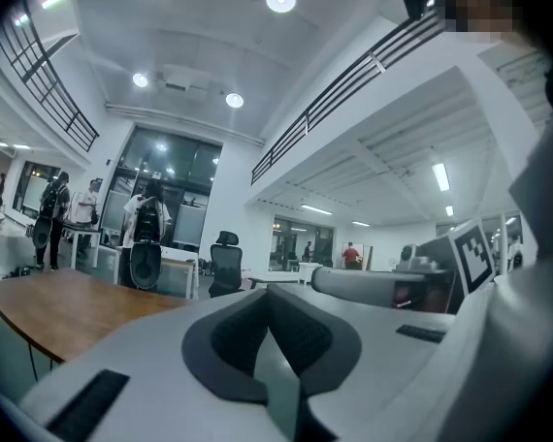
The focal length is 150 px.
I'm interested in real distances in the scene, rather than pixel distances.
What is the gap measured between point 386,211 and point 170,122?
7.515 meters

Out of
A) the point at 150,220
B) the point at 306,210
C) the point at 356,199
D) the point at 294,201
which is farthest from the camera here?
the point at 306,210

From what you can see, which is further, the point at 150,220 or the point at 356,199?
the point at 356,199

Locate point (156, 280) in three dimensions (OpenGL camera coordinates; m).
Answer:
(-1.137, -0.589, -1.098)

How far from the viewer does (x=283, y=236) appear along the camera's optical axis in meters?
5.529

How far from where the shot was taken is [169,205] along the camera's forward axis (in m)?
3.789

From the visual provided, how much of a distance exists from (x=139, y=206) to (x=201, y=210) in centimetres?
337.5

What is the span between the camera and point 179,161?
3.980 meters

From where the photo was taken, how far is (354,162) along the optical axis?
2.189m

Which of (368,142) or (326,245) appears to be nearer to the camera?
(368,142)

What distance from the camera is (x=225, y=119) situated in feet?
13.204

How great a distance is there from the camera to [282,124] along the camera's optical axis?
3.530 meters

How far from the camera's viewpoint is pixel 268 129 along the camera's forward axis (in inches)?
166.67

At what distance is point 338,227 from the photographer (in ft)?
20.302

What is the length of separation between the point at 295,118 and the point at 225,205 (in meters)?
3.115

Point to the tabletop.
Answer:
[61, 309]

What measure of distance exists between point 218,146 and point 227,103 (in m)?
1.552

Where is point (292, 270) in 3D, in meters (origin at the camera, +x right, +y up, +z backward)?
(0.636, -1.956, -5.574)
